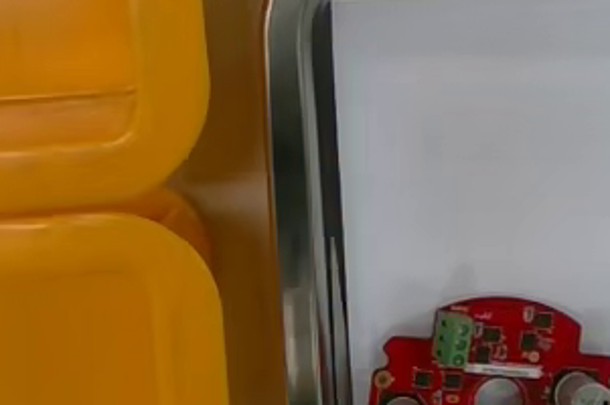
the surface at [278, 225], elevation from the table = 0.031 meters
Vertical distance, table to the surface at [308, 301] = 0.029 meters
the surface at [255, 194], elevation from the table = 0.000 meters
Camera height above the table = 0.255 meters
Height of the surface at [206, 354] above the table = 0.066 meters
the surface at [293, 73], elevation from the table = 0.030 meters
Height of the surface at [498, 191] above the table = 0.000 meters
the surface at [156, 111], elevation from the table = 0.068 meters
